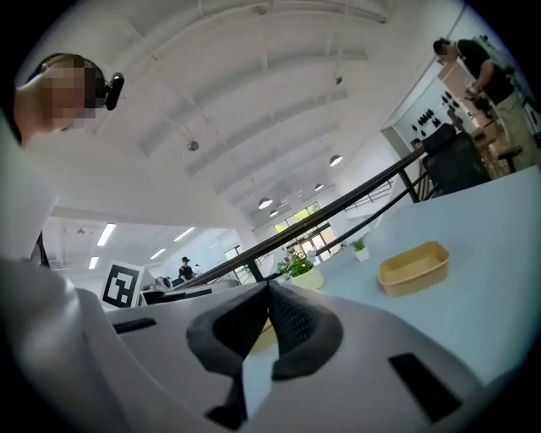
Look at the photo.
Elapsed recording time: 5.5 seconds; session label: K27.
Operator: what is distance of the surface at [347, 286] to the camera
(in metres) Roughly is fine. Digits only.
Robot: 0.3
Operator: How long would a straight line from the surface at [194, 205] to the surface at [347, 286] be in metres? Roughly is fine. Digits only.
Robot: 3.6
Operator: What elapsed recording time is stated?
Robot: 5.5 seconds
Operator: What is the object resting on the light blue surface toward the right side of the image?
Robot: A yellow, open-topped container
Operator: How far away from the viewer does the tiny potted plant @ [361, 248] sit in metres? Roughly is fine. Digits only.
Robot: 0.4
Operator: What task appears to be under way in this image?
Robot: A gripper appears to be being used to handle objects on a tabletop, although the exact goal is not clear.
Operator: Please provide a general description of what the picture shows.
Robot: The picture shows a fisheye view past dark gripper fingers toward a light blue tabletop with a yellow container and potted plants, in a bright, white-ceilinged room with several people.
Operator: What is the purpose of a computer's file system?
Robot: A file system organizes how data is stored on and retrieved from a storage device.
